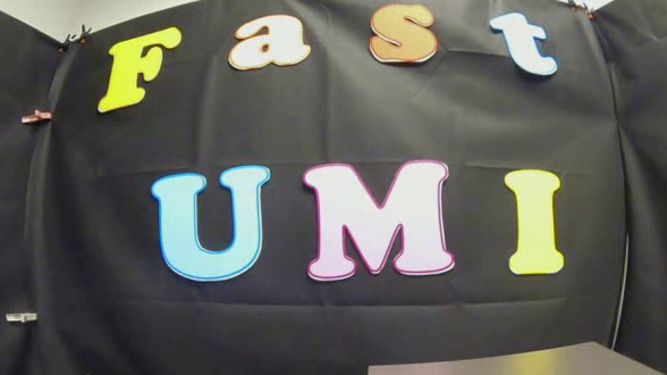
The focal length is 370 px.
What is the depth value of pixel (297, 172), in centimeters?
92.3 cm
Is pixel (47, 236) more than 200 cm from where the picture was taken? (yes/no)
No
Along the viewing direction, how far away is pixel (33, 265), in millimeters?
854 mm
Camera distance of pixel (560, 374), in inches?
13.6 in
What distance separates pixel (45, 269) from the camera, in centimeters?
87.0 cm
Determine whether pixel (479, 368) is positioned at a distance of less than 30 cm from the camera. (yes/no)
No
